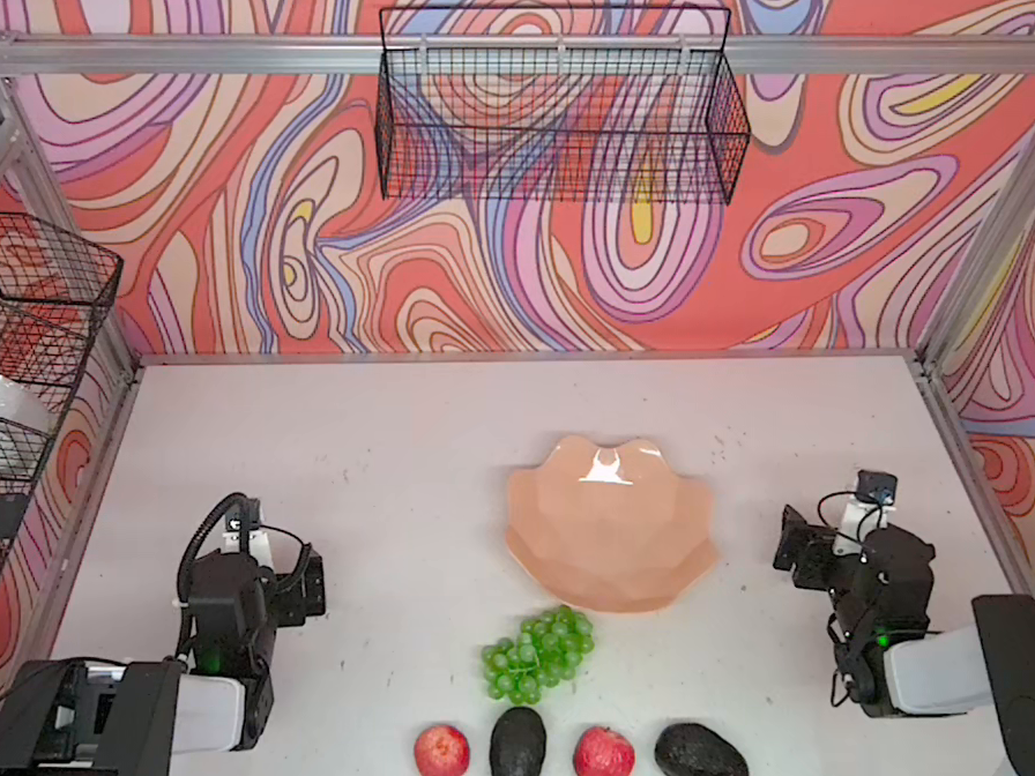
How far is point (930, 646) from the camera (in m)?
0.673
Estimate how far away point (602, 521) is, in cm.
104.1
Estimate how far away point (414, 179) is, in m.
1.071
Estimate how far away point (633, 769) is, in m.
0.843
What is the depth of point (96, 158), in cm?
102.1
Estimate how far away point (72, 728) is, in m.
0.519
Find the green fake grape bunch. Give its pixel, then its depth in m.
(549, 647), 0.891 m
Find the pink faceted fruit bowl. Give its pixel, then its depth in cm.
(615, 528), 104.0 cm
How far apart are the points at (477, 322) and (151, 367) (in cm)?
48.5
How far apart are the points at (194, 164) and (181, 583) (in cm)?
57.2
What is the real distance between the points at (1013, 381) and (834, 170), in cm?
36.9
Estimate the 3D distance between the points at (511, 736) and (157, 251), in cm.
77.9
